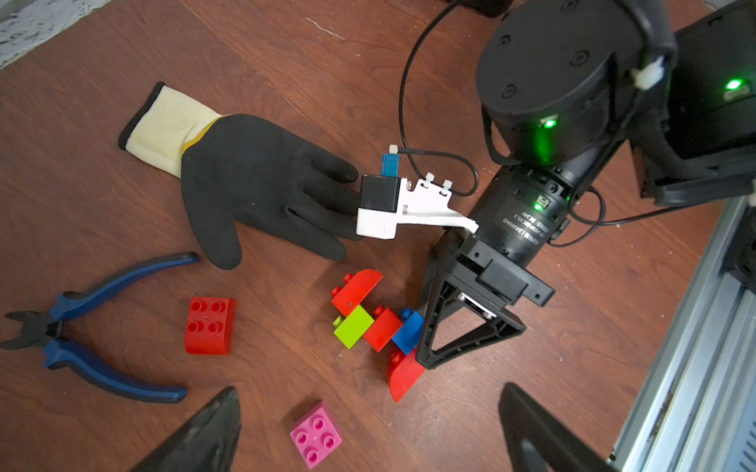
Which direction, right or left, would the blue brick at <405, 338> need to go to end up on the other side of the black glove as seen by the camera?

left

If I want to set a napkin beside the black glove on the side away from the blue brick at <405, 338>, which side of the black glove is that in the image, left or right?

left

